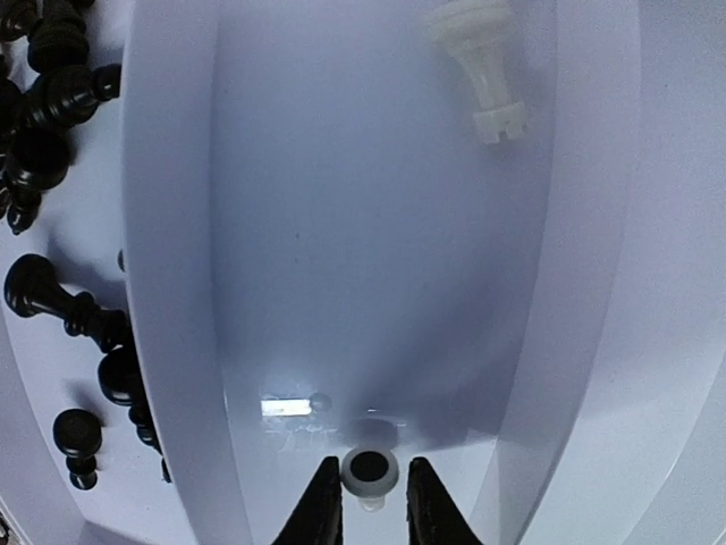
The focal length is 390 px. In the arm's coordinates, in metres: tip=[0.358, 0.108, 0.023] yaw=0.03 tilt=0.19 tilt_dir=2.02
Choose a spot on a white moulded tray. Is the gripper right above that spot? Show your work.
White moulded tray: pixel (171, 227)
Where the gripper would land: (374, 475)
Offset right in the image ≈ -0.038 m
Offset up in the image ≈ 0.067 m
Image right, in the arm's axes = (cos(yaw), sin(yaw)) = (cos(0.03), sin(0.03)) = (1.000, 0.030)
Image up, in the arm's axes = (-sin(yaw), cos(yaw)) = (-0.030, 1.000)
Move = offset right × image right + offset up × image up = -0.038 × (1.000, 0.030) + 0.067 × (-0.030, 1.000) = (-0.040, 0.066) m
Goal = tip + move = (0.358, 0.108) + (-0.040, 0.066) = (0.318, 0.174) m
Length of the move = √((-0.040)² + 0.066²) = 0.077 m
Lined up (within 0.02 m)? 0.077 ≥ 0.02, so no
